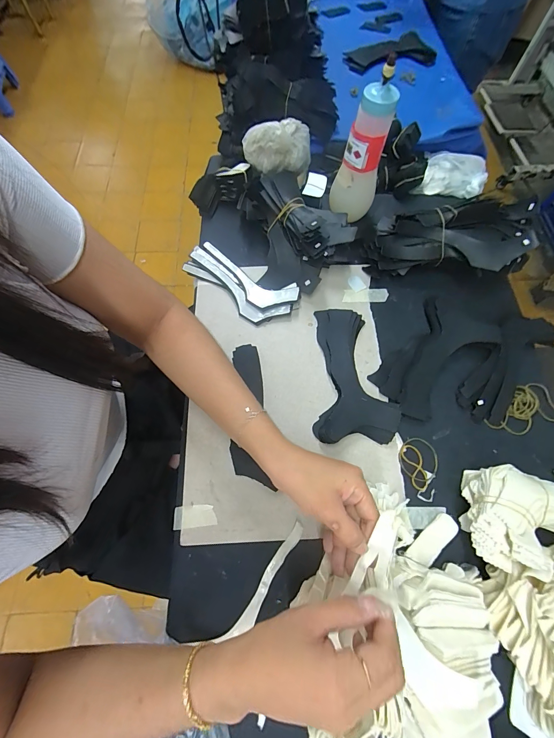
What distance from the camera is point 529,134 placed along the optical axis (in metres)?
1.606

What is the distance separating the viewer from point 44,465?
0.217 meters

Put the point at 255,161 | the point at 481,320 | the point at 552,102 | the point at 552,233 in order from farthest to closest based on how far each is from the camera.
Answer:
the point at 552,102 → the point at 552,233 → the point at 255,161 → the point at 481,320

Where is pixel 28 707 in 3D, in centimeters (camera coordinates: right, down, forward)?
(-19.8, 27.0, 24.0)

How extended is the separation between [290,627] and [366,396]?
0.839ft

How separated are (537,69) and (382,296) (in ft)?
7.542

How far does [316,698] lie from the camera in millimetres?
194

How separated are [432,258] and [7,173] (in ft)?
1.609

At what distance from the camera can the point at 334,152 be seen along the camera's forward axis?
0.578 m

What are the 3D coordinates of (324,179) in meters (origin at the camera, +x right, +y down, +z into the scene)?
(0.076, -0.299, 0.474)

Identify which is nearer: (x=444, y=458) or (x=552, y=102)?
(x=444, y=458)

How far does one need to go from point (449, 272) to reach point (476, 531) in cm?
35.2

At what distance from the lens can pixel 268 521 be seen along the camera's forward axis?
1.151ft

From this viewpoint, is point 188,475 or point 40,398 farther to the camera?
point 188,475

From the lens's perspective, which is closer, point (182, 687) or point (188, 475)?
point (182, 687)

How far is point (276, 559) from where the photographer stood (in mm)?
337

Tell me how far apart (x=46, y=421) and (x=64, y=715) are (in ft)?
0.752

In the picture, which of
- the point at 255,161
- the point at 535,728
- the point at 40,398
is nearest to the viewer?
the point at 40,398

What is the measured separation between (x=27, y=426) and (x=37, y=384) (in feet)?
0.097

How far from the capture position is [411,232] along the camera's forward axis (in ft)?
1.449

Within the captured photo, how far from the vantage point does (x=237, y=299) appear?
1.502 ft

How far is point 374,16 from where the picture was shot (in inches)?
28.36

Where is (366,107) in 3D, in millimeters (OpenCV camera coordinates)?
(115, -338, 388)
